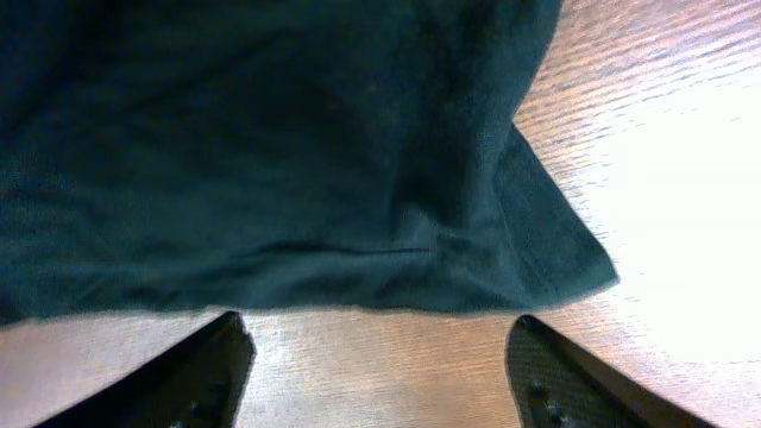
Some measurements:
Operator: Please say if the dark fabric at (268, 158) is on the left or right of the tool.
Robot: left
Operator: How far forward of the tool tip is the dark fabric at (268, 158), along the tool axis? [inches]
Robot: 2.5
